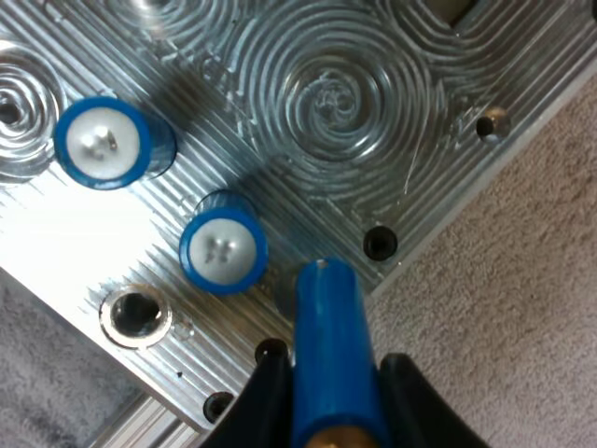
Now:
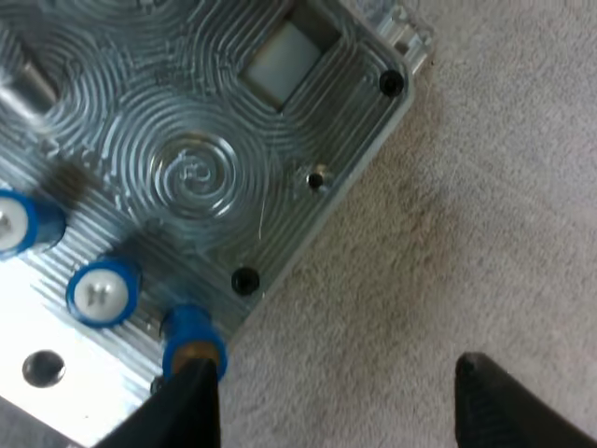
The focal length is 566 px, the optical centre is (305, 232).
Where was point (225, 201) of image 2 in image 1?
[368, 141]
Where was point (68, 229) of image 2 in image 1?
[179, 155]
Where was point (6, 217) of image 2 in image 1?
[111, 134]
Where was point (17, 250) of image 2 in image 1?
[124, 181]
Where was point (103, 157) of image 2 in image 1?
[229, 70]
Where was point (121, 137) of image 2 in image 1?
[254, 47]
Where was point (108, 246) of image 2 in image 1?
[224, 182]
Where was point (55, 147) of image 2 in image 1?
[172, 50]
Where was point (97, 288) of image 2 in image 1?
[219, 242]
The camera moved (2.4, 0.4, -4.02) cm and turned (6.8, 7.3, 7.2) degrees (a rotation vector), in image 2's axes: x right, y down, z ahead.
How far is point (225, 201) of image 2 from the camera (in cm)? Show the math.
Match in image 1: (368, 141)
Lens distortion: small
Corrected for the turn = (368, 141) rotated by (-6.8, -7.3, -7.2) degrees = (288, 207)
Disparity in x = 288 - 225 = 63 px
Pixels from centre = 288 - 305 = -17 px
Depth = (focal length * move right - pixels from centre * move ahead) / disparity = (566 * 2.4 - (-17) * (-4.02)) / 63 = (1358.4 - 68.34) / 63 = 1290.06 / 63 = 20.5 cm
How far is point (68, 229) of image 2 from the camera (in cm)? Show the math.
Match in image 1: (179, 155)
Lens distortion: small
Corrected for the turn = (179, 155) rotated by (-6.8, -7.3, -7.2) degrees = (97, 242)
Disparity in x = 97 - 68 = 29 px
Pixels from centre = 97 - 305 = -208 px
Depth = (focal length * move right - pixels from centre * move ahead) / disparity = (566 * 2.4 - (-208) * (-4.02)) / 29 = (1358.4 - 836.16) / 29 = 522.24 / 29 = 18.0 cm
